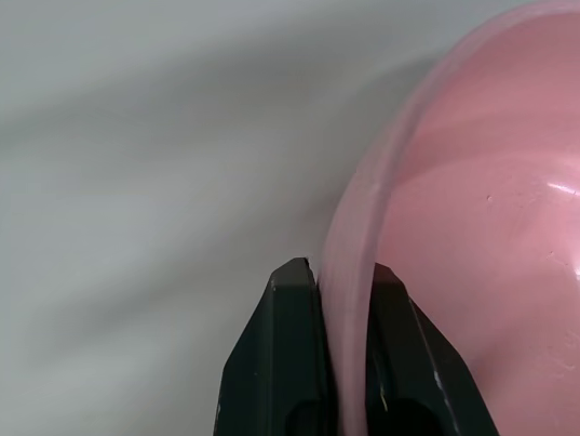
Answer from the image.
1. Compute the depth of the spot at pixel (513, 206) in camera coordinates. Report lengths in cm. Leave out the unit.
12.8
2. In terms of distance from the camera, does the spot at pixel (93, 382) exceed the spot at pixel (539, 318)?
No
3. What's the z-distance of the spot at pixel (574, 359) from the camera? Report lengths in cm. Leave out the unit.
13.2
4. Camera distance of the spot at pixel (332, 330)? Report lengths in cm. Leave out the unit.
6.7
